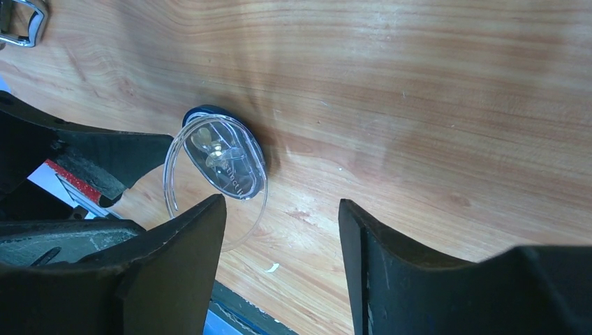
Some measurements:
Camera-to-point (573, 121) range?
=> around 0.102 m
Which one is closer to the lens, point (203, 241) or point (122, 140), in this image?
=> point (203, 241)
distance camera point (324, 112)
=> around 0.160 m
